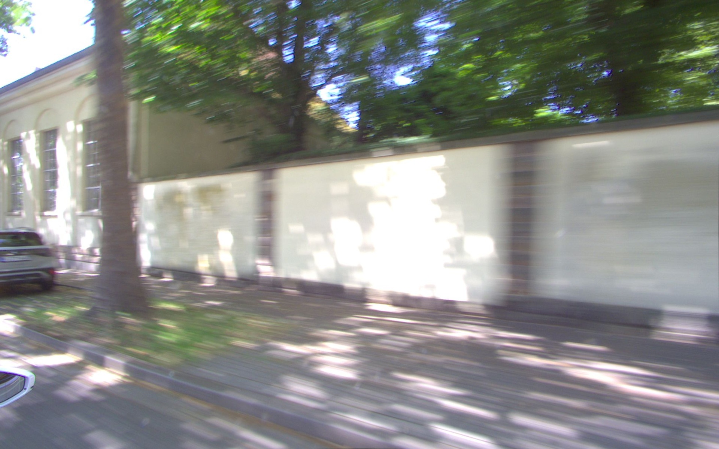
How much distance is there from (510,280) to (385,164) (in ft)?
9.56

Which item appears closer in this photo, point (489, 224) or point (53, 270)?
point (489, 224)

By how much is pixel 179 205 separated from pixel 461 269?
8119mm

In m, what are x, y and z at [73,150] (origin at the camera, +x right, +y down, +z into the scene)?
(-10.83, -2.94, 13.90)

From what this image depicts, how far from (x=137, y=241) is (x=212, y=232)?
3.88 m

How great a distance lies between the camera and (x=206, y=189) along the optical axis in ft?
31.9

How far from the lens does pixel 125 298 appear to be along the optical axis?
5.66 metres

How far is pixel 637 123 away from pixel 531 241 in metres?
1.94

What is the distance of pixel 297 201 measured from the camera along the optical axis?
7998 mm

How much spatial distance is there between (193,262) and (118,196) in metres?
4.82

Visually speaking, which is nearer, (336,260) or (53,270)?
(336,260)

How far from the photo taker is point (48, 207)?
620 inches

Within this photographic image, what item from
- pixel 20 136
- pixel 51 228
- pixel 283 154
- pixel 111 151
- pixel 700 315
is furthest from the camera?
pixel 20 136

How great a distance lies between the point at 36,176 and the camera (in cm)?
1559

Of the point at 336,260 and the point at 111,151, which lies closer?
the point at 111,151

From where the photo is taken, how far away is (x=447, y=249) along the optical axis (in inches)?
243

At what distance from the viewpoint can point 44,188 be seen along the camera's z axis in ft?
51.3

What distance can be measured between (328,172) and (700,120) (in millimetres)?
5631

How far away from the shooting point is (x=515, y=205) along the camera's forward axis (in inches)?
218

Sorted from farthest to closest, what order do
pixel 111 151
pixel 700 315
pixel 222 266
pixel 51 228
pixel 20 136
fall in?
pixel 20 136 → pixel 51 228 → pixel 222 266 → pixel 111 151 → pixel 700 315

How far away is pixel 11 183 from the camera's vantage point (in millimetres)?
17390

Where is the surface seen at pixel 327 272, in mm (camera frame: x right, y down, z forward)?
(-677, 819, 7563)

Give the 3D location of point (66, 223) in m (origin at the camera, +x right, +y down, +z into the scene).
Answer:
(-11.30, -0.29, 14.18)
